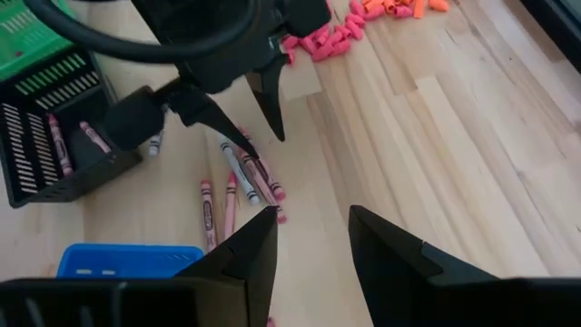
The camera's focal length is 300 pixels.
Input: Is the blue basket at (92, 260) past the 40 centimetres mark from the gripper's fingertips when measured in a straight line? Write 1 for yes and 0 for no.
Output: 0
Input: In this wrist photo, which way must the magenta crayon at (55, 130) be shifted sideways to sit at the horizontal centre?
Output: Right
Input: Would the fingertips stop short of the magenta crayon with the gripper advancing 9.7 centimetres? Write 1 for yes and 0 for no.
Output: 1
Input: Would the gripper fingertips be able to reach the black basket at (59, 87) by moving at most 48 centimetres in a straight line? Write 1 for yes and 0 for no.
Output: 1
Input: To bring the magenta crayon over to the blue basket at (92, 260), does the robot need to move it down or up in the image?
Output: Down
